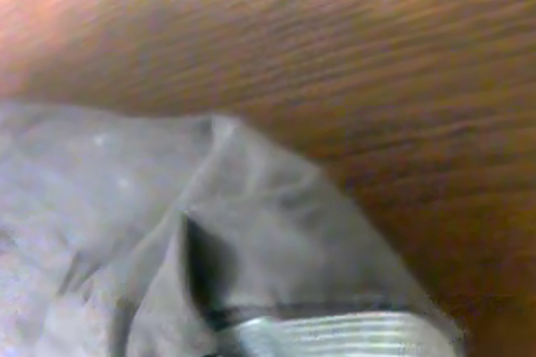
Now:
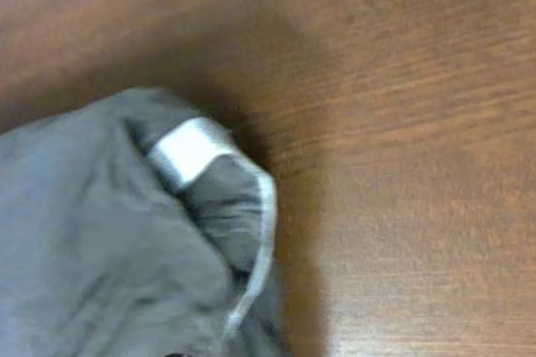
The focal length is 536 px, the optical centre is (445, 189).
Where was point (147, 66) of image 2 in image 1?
[13, 48]
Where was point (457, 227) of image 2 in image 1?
out of view
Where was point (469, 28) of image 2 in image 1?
out of view
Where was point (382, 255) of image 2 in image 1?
out of view
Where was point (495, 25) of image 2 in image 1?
out of view
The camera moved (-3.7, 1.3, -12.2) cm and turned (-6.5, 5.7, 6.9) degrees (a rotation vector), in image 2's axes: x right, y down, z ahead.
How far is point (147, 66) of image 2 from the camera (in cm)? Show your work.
Same point in image 1: (13, 48)
Lens distortion: too large to triangulate
Depth ~ 33.0 cm
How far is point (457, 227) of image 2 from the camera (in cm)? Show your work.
Same point in image 1: out of view, so can't triangulate
Depth ~ 26.3 cm
